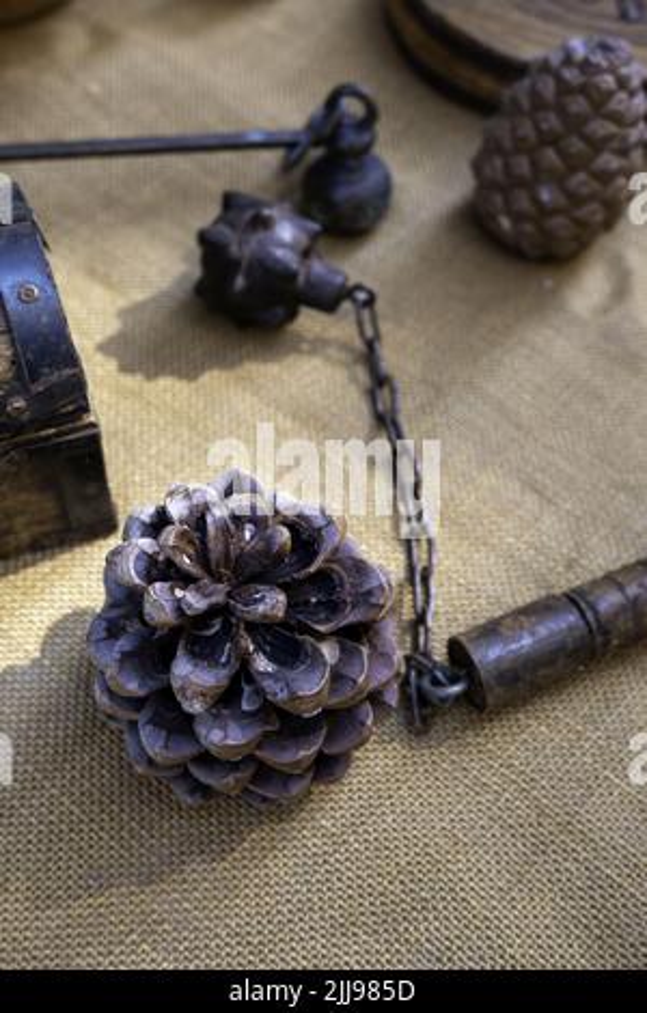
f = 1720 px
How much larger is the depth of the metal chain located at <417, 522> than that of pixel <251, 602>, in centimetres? 11.7
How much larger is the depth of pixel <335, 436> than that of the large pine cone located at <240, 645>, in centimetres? 14.8
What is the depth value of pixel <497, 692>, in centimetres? 59.1
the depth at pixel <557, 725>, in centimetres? 60.7
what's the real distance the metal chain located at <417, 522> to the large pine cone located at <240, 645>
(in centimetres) 14.0
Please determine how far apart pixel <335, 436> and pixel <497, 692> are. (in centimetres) 14.2
